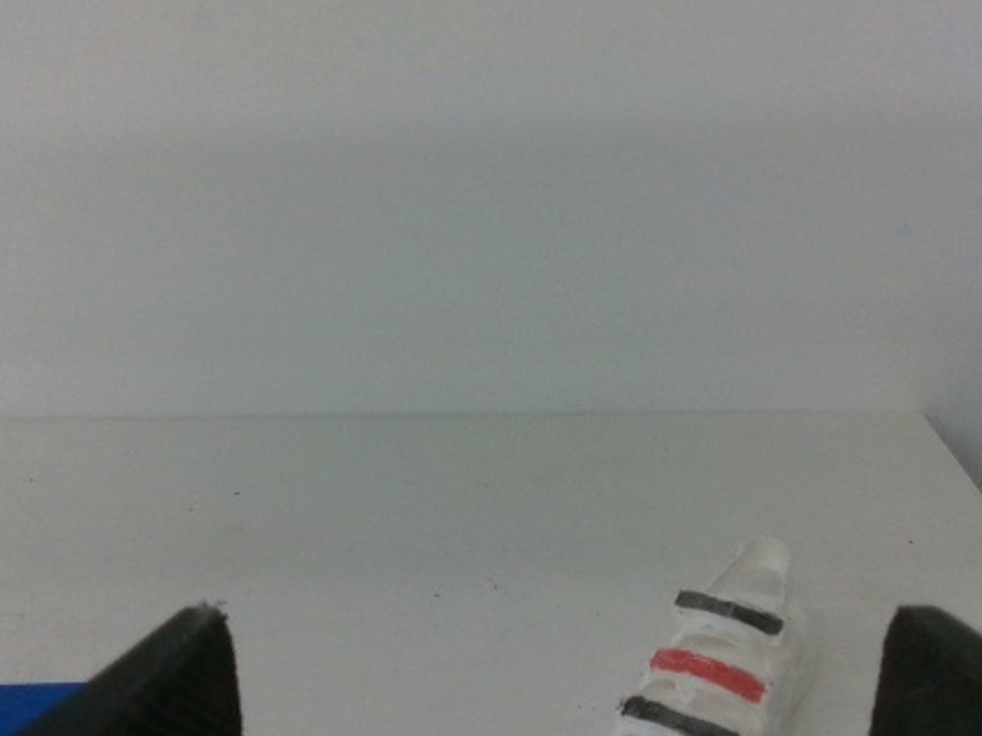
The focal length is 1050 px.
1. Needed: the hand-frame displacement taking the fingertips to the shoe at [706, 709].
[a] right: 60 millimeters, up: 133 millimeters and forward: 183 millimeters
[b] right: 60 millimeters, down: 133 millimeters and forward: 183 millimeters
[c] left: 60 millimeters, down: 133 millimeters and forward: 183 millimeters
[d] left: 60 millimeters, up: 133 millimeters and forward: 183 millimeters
b
